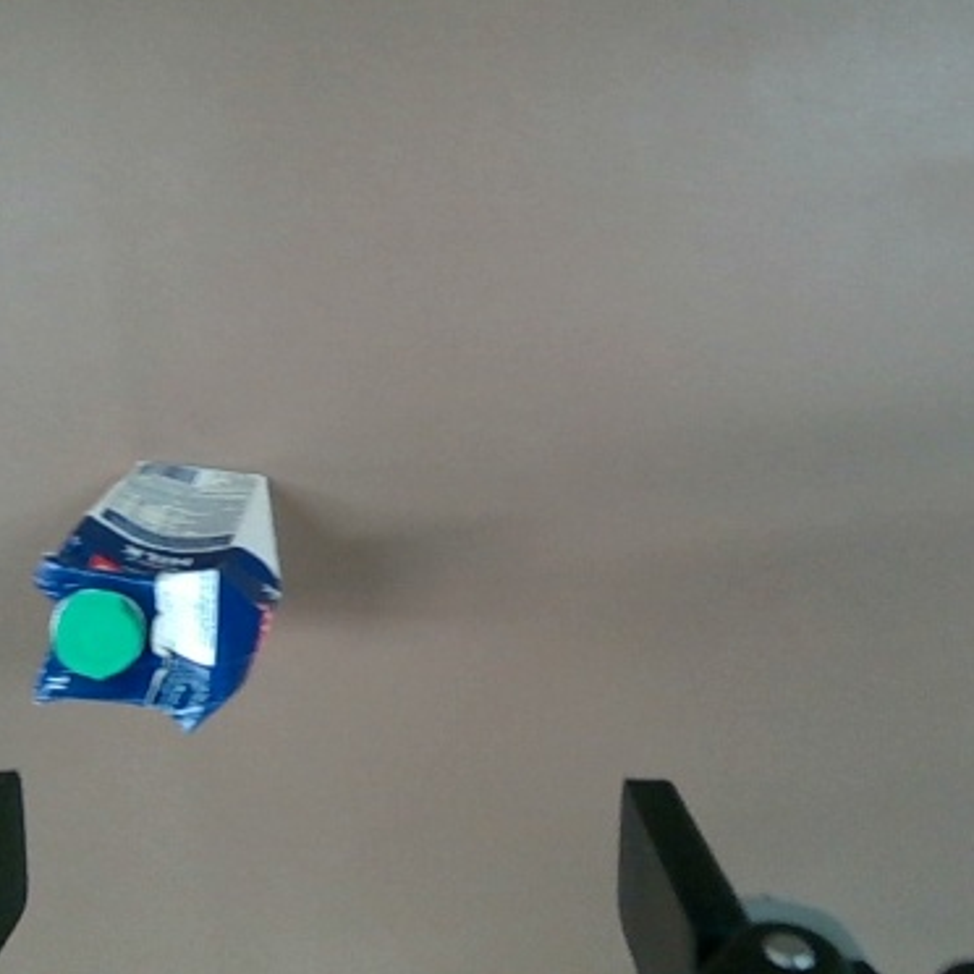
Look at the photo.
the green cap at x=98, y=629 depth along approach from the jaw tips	20.9 centimetres
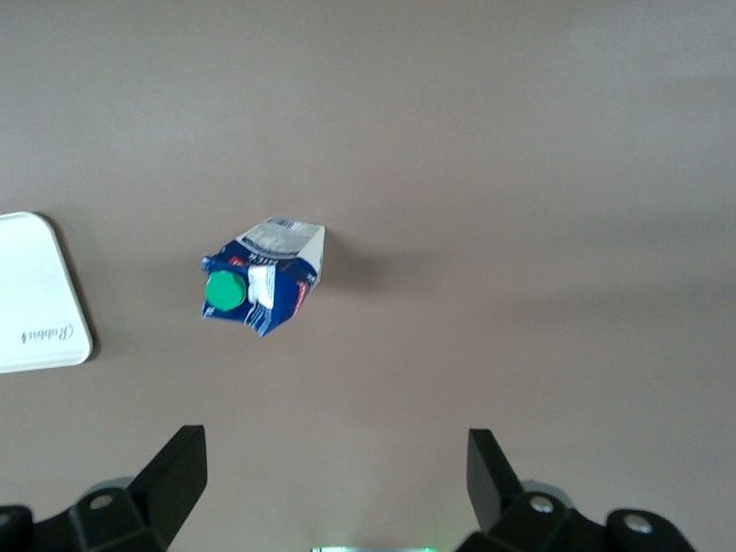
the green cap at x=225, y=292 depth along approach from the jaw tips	21.7 centimetres
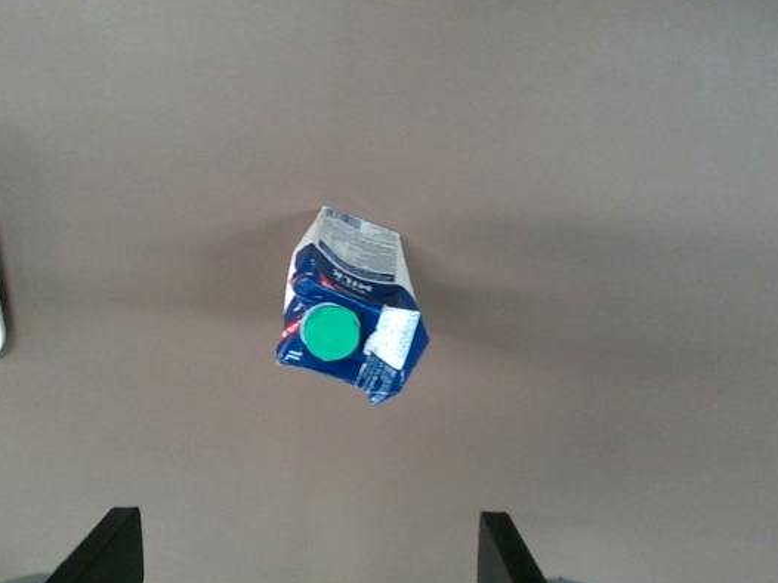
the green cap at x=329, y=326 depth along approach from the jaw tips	16.6 centimetres
